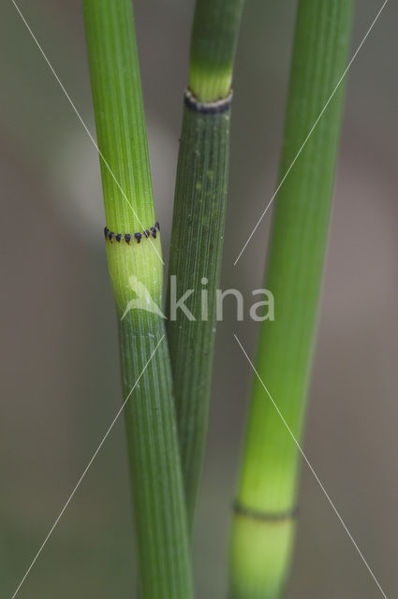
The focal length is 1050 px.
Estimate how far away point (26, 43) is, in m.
0.25
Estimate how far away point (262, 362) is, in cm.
15.9
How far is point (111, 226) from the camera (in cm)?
15.0
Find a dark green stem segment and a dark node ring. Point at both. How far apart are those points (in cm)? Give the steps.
Dark green stem segment: pixel (198, 278), depth ≈ 15.0 cm
Dark node ring: pixel (264, 515), depth ≈ 16.9 cm
Difference across the image ≈ 3.9 cm
Depth difference = 16.9 − 15.0 = 1.9 cm
Total distance = √(difference across the image² + depth difference²) = √(3.9² + 1.9²) = 4.3 cm
